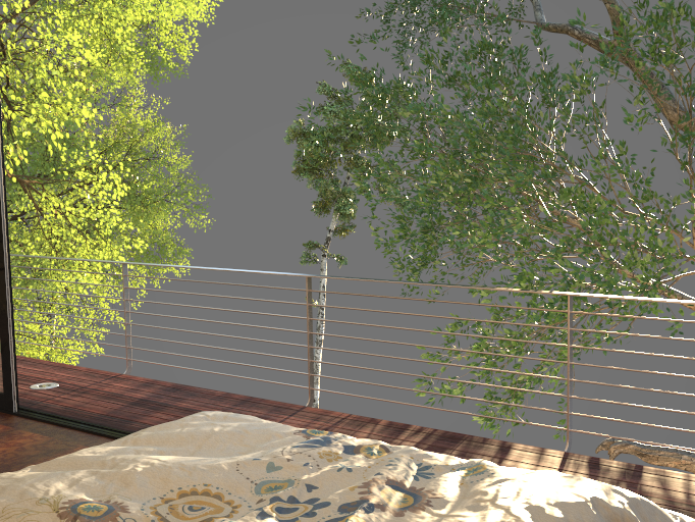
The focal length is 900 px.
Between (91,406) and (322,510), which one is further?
(91,406)

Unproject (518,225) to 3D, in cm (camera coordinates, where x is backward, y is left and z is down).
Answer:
(-698, -134, -28)

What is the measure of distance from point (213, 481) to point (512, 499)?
2.42ft

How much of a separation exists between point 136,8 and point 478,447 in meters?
9.18

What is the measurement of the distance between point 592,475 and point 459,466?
182 cm

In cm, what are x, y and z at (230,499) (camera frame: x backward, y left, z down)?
(-219, 28, 57)

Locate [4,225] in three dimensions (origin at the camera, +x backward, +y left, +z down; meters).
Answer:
(-5.25, 1.91, -0.20)

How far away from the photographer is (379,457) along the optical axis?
7.96 feet

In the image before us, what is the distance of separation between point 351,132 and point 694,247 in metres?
16.9

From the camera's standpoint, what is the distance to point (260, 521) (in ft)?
6.65

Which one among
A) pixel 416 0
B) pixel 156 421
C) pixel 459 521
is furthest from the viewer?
pixel 416 0

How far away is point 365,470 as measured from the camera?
2292 millimetres

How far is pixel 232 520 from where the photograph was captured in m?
2.04

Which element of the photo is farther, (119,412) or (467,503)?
(119,412)

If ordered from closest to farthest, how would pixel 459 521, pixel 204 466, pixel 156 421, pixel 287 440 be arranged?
pixel 459 521
pixel 204 466
pixel 287 440
pixel 156 421

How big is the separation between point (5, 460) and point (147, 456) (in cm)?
235

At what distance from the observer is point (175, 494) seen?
2.20 m

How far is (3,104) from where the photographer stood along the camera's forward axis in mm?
13821

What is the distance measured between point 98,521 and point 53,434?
10.0 feet

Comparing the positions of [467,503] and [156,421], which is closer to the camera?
[467,503]

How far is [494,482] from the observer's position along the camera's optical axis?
6.99 feet

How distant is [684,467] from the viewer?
1167cm

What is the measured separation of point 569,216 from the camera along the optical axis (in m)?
11.0
